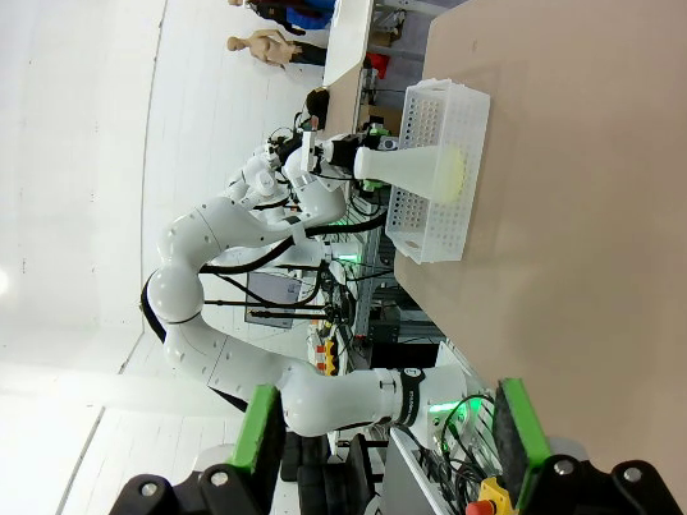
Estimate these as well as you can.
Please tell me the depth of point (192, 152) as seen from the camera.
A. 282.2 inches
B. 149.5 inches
B.
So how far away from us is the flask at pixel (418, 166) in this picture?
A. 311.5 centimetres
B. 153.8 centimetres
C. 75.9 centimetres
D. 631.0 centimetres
C.
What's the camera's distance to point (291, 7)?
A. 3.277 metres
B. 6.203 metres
A.
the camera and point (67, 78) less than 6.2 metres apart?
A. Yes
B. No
A.
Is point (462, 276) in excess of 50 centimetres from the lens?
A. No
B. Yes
B.
